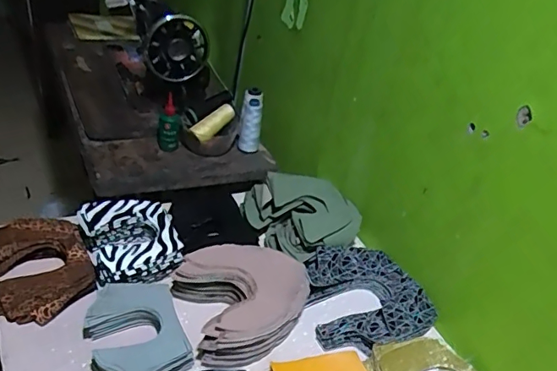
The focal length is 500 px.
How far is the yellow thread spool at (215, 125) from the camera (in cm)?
105.7
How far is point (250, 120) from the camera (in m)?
1.07
